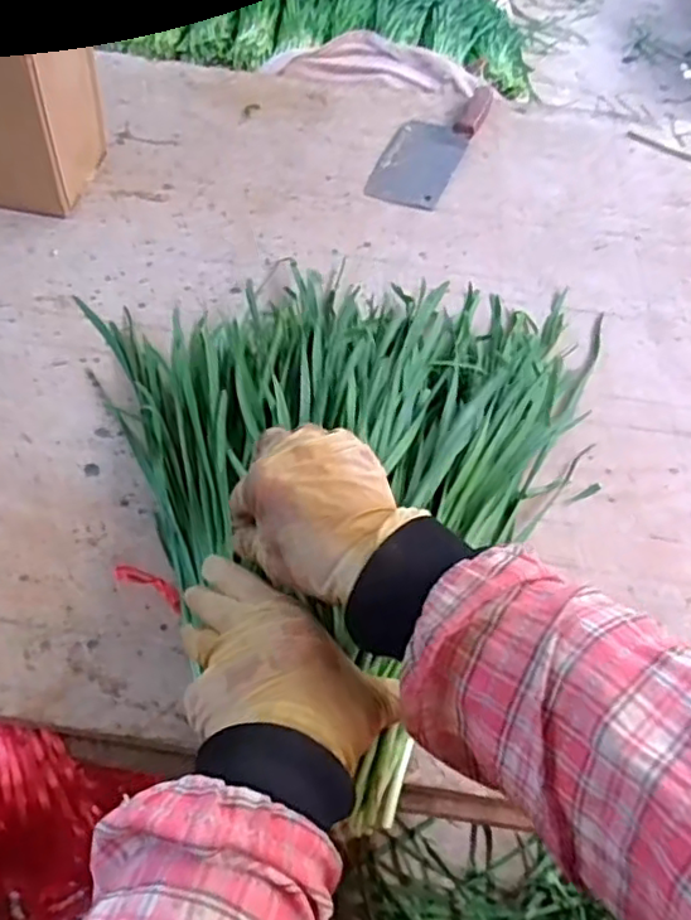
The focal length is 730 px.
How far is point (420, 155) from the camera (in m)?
0.89
